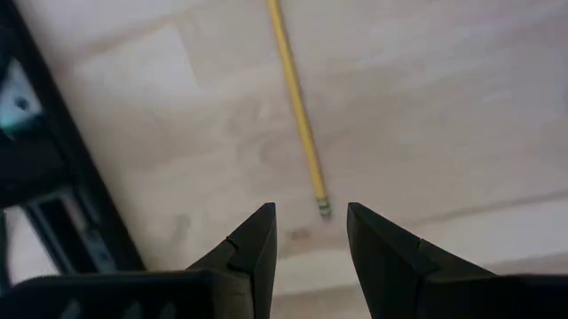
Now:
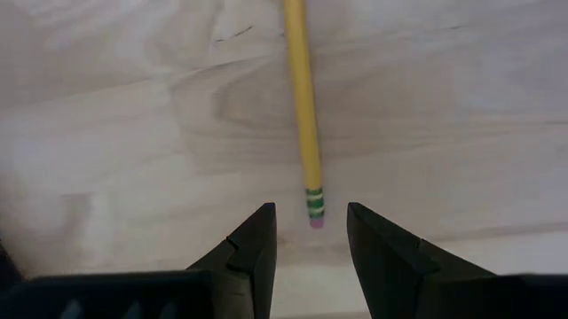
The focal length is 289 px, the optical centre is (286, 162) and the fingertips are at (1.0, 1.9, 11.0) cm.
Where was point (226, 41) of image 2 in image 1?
[264, 120]
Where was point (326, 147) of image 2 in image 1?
[326, 172]
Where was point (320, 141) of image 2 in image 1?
[322, 167]
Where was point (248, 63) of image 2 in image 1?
[276, 130]
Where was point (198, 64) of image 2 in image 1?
[250, 134]
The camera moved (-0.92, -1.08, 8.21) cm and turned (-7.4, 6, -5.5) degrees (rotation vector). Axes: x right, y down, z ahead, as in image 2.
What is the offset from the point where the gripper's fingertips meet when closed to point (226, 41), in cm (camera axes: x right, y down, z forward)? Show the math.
In image 1: (264, 120)
Lens distortion: small
Corrected for the turn = (264, 120) rotated by (7.4, -6, 5.5) degrees = (238, 77)
Parallax in y = 77 - 41 = 36 px
Pixels from centre = 77 - 162 = -85 px
Depth = (focal length * move down - pixels from centre * move ahead) / parallax = (289 * (-1.08) - (-85) * 8.21) / 36 = (-312.12 - (-697.85)) / 36 = 385.73 / 36 = 10.7 cm
Right of the camera = (x - centre x) * depth / focal length = (226 - 286) * 10.7 / 289 = -2.2 cm
Down from the camera = (y - centre y) * depth / focal length = (41 - 162) * 10.7 / 289 = -4.5 cm
From the fingertips = (right, down, depth) - fingertips = (-2.2, -4.5, 10.7) - (1.0, 1.9, 11.0) = (-3.2, -6.4, -0.3) cm
If I closed now, would that point be between the fingertips? no
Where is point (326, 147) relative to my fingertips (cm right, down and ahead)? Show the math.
In image 1: (326, 172)
Lens distortion: small
Corrected for the turn = (326, 172) rotated by (7.4, -6, 5.5) degrees = (296, 137)
Parallax in x = 296 - 326 = -30 px
Pixels from centre = 296 - 286 = 10 px
Depth = (focal length * move right - pixels from centre * move ahead) / parallax = (289 * (-0.92) - 10 * 8.21) / (-30) = (-265.88 - 82.1) / (-30) = -347.98 / (-30) = 11.6 cm
Right of the camera = (x - centre x) * depth / focal length = (326 - 286) * 11.6 / 289 = 1.6 cm
Down from the camera = (y - centre y) * depth / focal length = (147 - 162) * 11.6 / 289 = -0.6 cm
From the fingertips = (right, down, depth) - fingertips = (1.6, -0.6, 11.6) - (1.0, 1.9, 11.0) = (0.6, -2.5, 0.6) cm
If I closed now, would that point be between the fingertips? no
